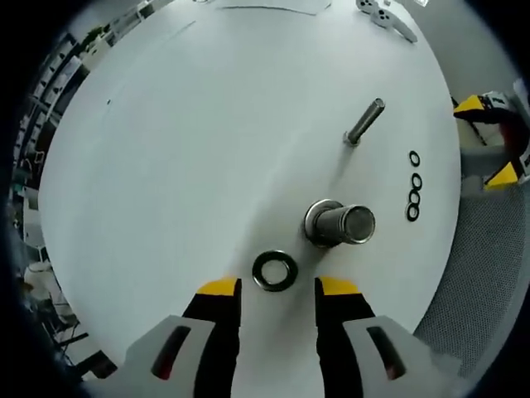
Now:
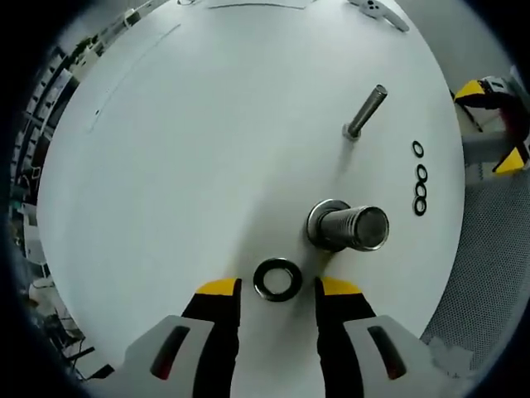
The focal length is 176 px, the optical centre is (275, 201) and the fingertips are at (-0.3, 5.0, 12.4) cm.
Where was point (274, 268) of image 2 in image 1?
[272, 260]
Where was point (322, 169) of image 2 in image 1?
[322, 172]
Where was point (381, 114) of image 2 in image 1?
[381, 123]
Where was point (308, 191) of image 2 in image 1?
[307, 191]
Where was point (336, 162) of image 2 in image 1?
[335, 167]
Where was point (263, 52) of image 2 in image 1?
[273, 57]
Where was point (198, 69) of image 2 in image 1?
[209, 69]
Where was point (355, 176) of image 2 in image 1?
[353, 180]
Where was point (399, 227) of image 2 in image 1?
[391, 230]
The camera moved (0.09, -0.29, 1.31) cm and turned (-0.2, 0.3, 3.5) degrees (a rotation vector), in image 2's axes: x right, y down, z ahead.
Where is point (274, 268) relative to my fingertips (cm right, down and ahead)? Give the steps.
Match in image 1: (272, 260)
Lens distortion: small
Corrected for the turn = (272, 260) rotated by (0.2, -0.3, -3.5) degrees = (275, 259)
Parallax in y = 259 − 268 = -9 px, too small to triangulate
Estimated depth ≈ 12.6 cm
Right of the camera ≈ -0.1 cm
Down from the camera ≈ 5.1 cm
Offset = (right, down, depth) − fingertips = (-0.1, 5.1, 12.6) − (-0.3, 5.0, 12.4) = (0.2, 0.1, 0.2) cm
Would closing now pinch that exact spot? yes
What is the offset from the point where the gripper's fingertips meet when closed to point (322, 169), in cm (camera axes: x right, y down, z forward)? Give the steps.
Match in image 1: (322, 172)
Lens distortion: small
Corrected for the turn = (322, 172) rotated by (0.2, -0.3, -3.5) degrees = (319, 169)
Parallax in x = 319 − 322 = -3 px, too small to triangulate
Estimated depth ≈ 13.7 cm
Right of the camera ≈ 3.8 cm
Down from the camera ≈ -2.6 cm
Offset = (right, down, depth) − fingertips = (3.8, -2.6, 13.7) − (-0.3, 5.0, 12.4) = (4.1, -7.6, 1.3) cm
Would closing now pinch that exact spot? no
